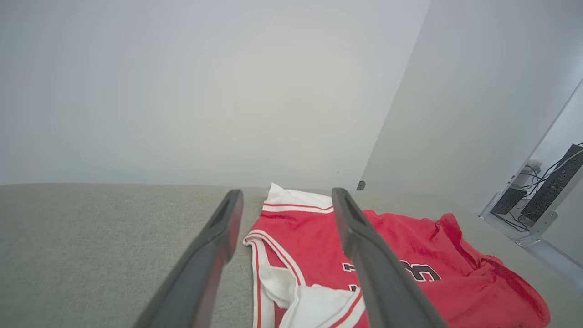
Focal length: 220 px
### Who's closer to the camera, the spot at pixel (x=497, y=296) or the white wall at (x=181, y=91)?
the spot at pixel (x=497, y=296)

